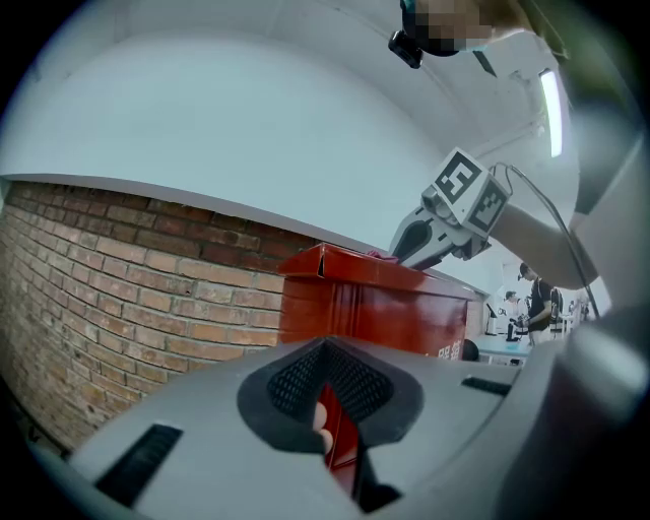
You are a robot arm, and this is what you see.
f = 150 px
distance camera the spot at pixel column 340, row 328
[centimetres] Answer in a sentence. Seen from the camera, the spot at pixel column 340, row 328 lies at a depth of 12.2 cm.
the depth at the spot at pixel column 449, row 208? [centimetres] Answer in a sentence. The distance between the lens and the spot at pixel column 449, row 208 is 15.7 cm.
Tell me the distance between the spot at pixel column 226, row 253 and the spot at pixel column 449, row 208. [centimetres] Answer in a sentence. From the spot at pixel column 226, row 253 to the spot at pixel column 449, row 208 it is 53.2 cm.
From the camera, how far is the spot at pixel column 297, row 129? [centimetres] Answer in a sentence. The range from the camera to the spot at pixel column 297, row 129 is 44.3 cm.
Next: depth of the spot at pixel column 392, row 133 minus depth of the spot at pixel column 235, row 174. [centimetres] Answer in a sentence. Along the depth axis, the spot at pixel column 392, row 133 lies beyond the spot at pixel column 235, row 174 by 45.2 cm.
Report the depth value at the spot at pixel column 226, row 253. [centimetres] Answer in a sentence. Along the camera's viewing axis, the spot at pixel column 226, row 253 is 42.8 cm out.
